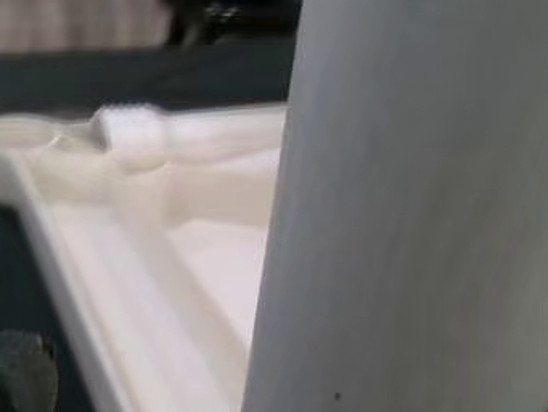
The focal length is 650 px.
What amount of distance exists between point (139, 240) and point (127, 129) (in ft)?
0.301

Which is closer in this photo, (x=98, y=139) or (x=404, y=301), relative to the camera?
(x=404, y=301)

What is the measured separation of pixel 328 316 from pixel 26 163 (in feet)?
0.994

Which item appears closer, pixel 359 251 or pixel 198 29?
pixel 359 251

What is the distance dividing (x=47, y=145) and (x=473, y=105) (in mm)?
335

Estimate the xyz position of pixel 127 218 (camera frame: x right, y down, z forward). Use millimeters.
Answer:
(-73, 6, 322)

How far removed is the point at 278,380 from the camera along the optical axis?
0.068m

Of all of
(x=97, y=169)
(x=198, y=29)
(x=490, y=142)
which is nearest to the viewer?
(x=490, y=142)

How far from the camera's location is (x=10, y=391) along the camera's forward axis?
76 millimetres

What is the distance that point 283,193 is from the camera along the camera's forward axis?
63 mm

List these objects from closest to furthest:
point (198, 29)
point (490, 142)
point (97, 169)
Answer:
point (490, 142), point (97, 169), point (198, 29)

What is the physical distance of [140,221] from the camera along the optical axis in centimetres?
32.2

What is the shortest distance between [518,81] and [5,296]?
0.273 m

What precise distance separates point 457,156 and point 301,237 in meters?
0.016

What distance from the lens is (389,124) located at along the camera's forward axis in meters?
0.054

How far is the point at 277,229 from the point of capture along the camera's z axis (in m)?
0.065

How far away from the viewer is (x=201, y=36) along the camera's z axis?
0.758 metres

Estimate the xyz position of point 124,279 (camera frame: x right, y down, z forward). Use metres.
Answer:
(-0.064, 0.031, 0.272)

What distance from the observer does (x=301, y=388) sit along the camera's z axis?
65mm

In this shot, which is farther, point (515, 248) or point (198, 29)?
point (198, 29)

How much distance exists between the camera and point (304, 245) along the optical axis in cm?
6.1

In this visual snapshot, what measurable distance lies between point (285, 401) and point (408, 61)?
3.6 cm

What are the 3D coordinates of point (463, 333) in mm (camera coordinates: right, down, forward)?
(16, 11, 58)
